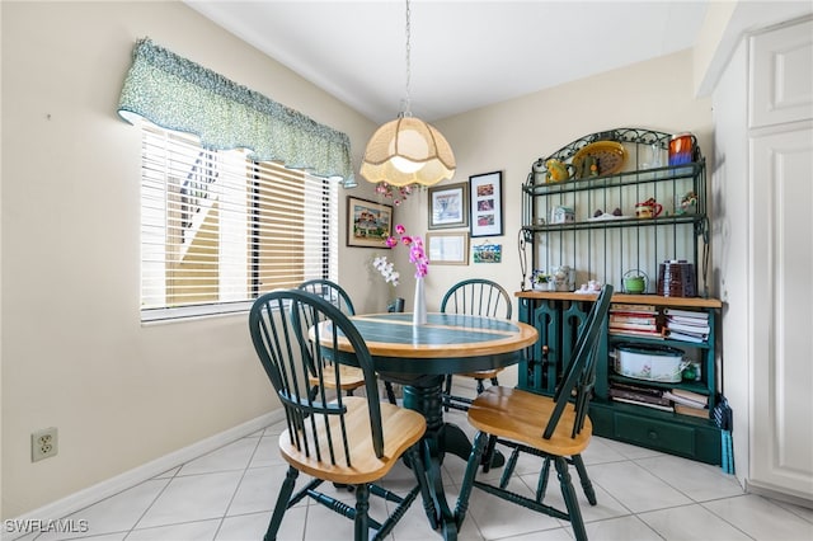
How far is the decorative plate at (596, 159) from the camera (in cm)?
249.8
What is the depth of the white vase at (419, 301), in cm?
190.1
